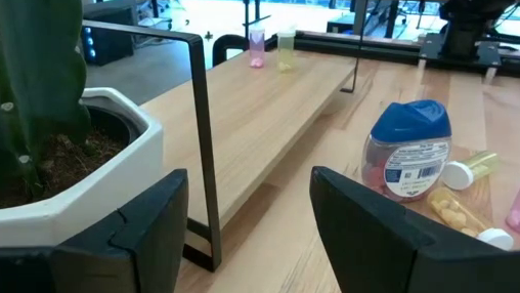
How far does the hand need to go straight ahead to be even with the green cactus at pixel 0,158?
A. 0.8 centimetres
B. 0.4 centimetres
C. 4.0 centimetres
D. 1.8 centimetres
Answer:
C
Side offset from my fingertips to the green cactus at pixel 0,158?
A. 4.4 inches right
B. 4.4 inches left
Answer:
B
